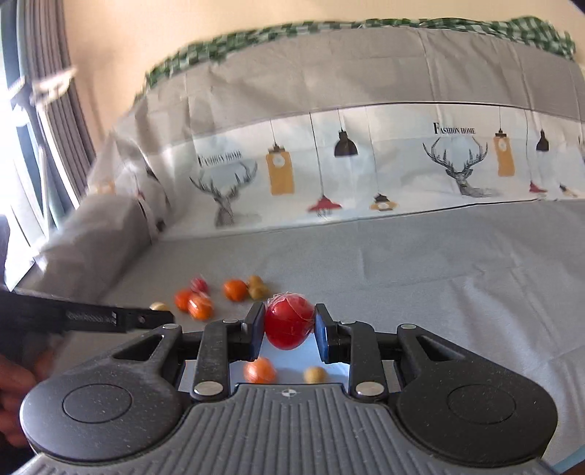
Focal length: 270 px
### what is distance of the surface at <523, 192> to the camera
20.2 inches

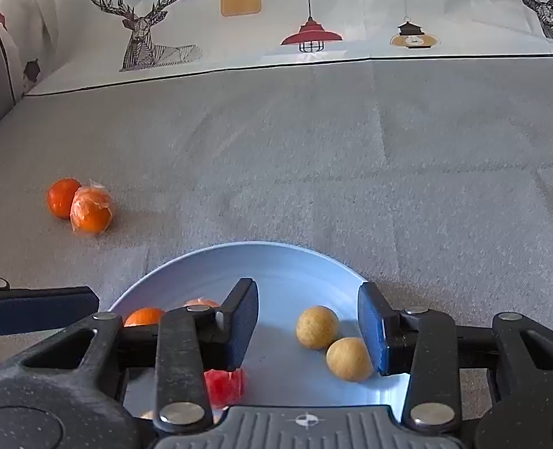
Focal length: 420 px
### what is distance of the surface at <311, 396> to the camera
9.2 inches

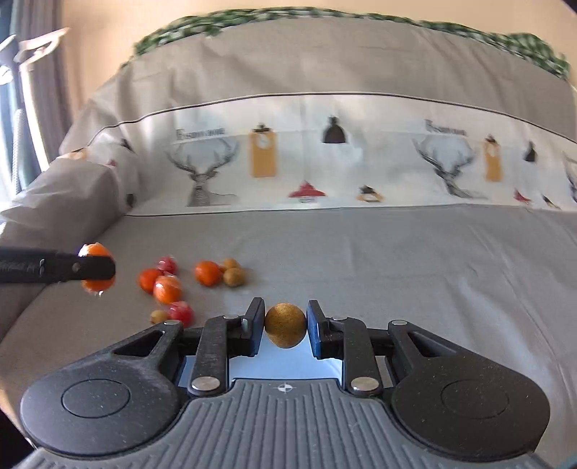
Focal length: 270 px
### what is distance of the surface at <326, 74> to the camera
21.2 inches

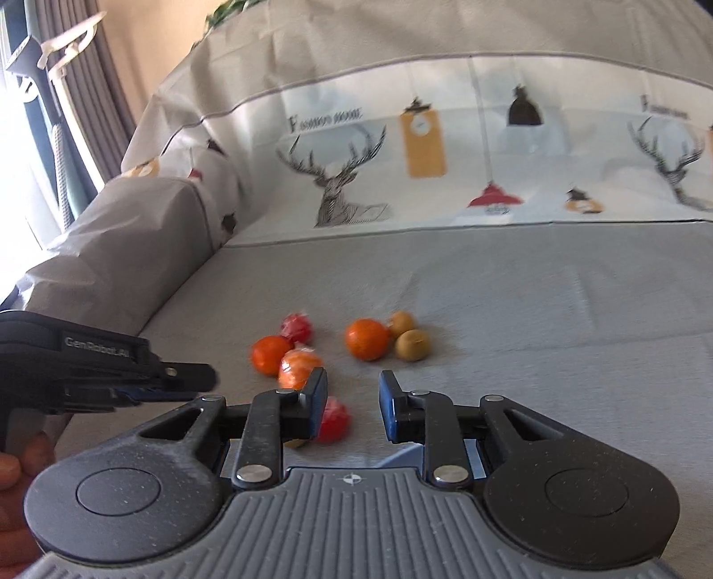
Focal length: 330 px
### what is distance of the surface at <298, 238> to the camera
19.7 inches

